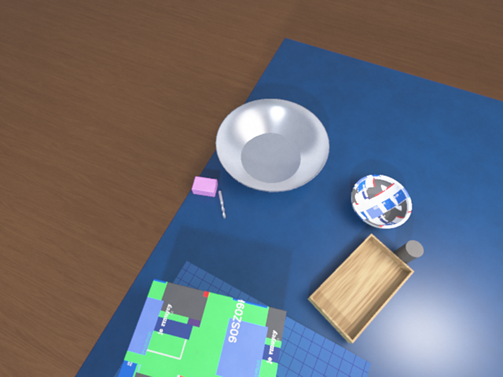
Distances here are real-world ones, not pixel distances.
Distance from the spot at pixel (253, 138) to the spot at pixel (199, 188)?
7.1 in.
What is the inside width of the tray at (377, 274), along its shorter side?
3.6 in.
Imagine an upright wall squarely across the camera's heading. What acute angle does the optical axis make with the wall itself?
28 degrees.
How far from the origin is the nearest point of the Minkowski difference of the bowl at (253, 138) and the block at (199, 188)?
1.4 in.
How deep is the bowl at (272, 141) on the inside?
2.3 in.
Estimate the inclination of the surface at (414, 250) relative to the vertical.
89 degrees.
